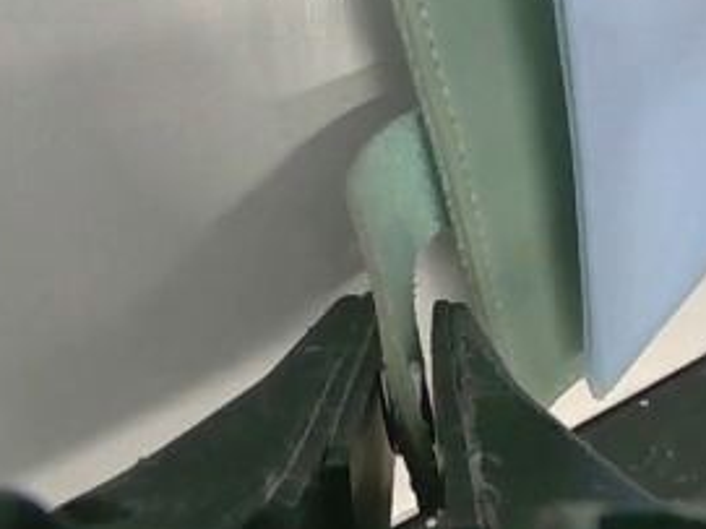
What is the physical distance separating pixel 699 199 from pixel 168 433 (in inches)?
3.69

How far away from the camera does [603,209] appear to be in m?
0.15

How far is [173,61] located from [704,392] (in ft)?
0.52

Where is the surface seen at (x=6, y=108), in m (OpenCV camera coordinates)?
(-0.041, -0.019, 0.125)

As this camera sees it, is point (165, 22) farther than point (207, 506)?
Yes

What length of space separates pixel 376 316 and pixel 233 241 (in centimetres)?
2.7

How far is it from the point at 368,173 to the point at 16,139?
4.5cm

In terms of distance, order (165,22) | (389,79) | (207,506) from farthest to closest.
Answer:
1. (389,79)
2. (165,22)
3. (207,506)

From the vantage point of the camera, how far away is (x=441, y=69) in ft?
0.43

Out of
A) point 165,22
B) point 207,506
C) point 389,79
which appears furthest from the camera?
point 389,79

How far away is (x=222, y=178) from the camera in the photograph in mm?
144

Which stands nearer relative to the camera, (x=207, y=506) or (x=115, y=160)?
(x=207, y=506)

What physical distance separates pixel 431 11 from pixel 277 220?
4.1 cm

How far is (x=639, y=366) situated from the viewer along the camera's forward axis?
0.22 metres

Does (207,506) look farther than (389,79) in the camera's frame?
No

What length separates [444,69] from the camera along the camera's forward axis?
0.13 metres

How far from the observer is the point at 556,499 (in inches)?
3.03

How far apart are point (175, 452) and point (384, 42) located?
0.07 m

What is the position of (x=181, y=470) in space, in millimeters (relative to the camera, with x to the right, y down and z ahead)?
(-14, 17, 85)

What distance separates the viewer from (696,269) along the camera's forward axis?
174 millimetres

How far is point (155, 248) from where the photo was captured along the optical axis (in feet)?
0.47

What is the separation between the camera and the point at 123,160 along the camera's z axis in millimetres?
135

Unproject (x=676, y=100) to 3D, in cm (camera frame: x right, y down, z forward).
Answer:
(4.9, -2.5, 15.0)
